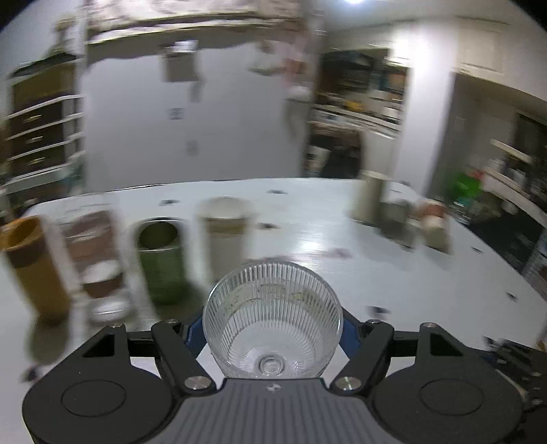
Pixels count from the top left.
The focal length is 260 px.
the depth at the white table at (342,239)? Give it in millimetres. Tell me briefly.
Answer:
In this image, the depth of the white table at (342,239) is roughly 451 millimetres.
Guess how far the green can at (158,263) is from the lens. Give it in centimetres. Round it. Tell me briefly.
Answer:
Looking through the camera, the green can at (158,263) is about 25 centimetres away.
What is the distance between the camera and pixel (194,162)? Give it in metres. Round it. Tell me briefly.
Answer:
From the viewpoint of this photo, pixel (194,162) is 1.13 metres away.
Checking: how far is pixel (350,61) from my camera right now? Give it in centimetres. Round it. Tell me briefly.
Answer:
Relative to the camera, pixel (350,61) sits at a depth of 222 centimetres.
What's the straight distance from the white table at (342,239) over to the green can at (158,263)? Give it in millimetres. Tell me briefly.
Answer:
Going straight from the white table at (342,239) to the green can at (158,263) covers 319 millimetres.
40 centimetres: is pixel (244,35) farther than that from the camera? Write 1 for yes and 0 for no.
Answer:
1
